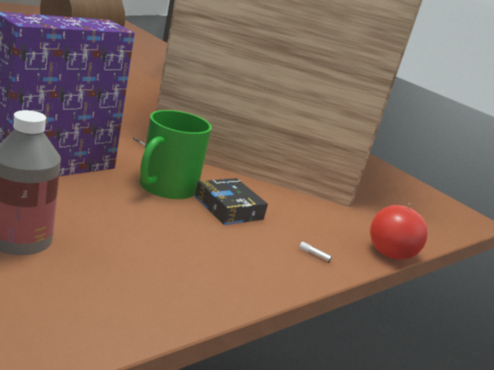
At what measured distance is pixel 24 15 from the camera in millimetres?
705

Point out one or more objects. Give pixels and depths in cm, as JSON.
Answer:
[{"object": "battery", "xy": [315, 252], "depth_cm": 74.0}, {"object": "box", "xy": [231, 200], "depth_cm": 77.6}]

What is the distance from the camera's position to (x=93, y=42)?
72.6cm

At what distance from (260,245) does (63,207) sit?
256 millimetres

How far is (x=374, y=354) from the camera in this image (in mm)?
1565

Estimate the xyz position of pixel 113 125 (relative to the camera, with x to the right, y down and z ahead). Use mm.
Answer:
(-192, -86, 806)

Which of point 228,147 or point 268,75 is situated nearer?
point 268,75

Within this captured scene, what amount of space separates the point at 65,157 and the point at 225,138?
10.21 inches

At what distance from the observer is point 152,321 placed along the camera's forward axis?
0.556 m

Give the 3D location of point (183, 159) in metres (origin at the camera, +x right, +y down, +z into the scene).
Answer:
(-0.088, -0.035, 0.777)

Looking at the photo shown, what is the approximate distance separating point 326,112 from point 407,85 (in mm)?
4714

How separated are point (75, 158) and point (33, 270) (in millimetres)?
239

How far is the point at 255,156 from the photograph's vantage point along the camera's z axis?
0.918 metres

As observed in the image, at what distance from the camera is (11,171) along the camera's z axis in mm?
560

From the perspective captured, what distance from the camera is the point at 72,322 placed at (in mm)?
528

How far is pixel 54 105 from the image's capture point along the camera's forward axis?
72.7cm

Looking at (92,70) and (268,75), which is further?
(268,75)

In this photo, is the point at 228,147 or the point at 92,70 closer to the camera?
the point at 92,70
